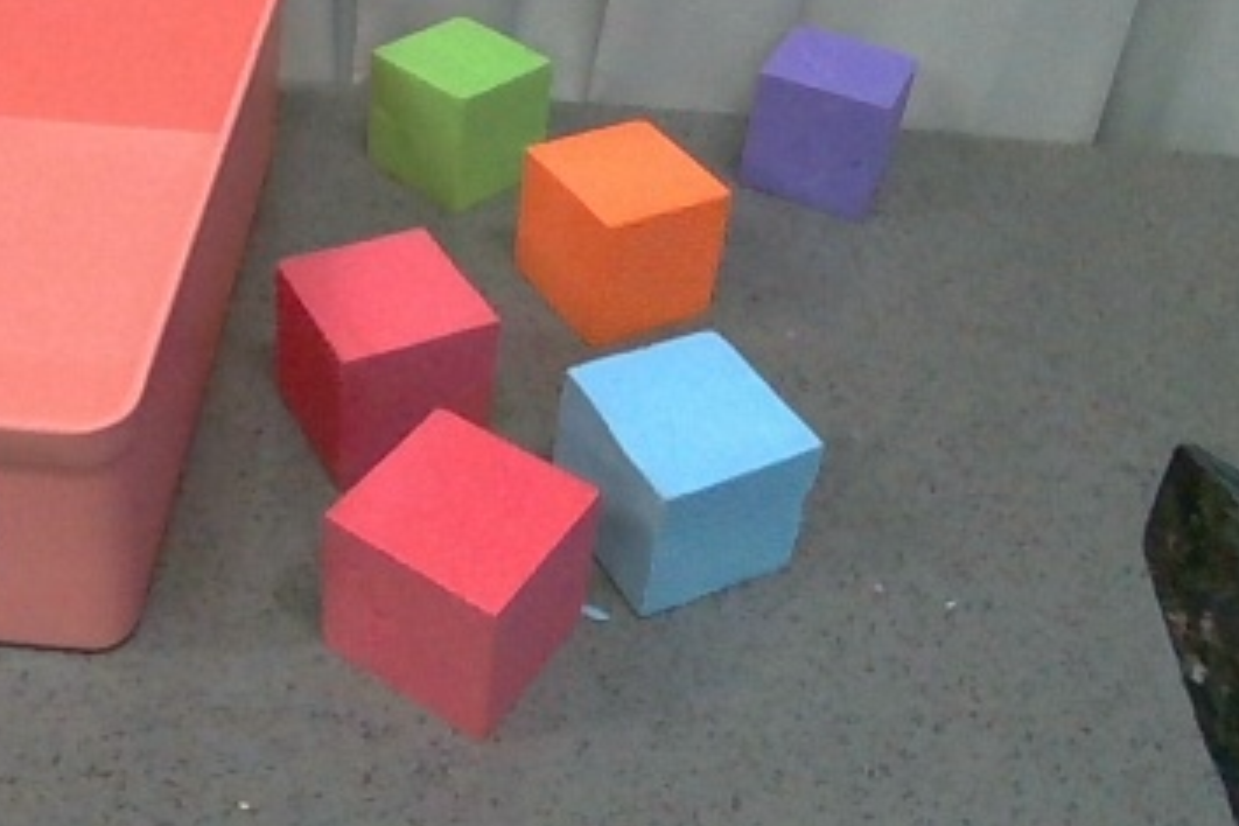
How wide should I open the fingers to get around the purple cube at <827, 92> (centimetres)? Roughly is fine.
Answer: Probably around 6 centimetres.
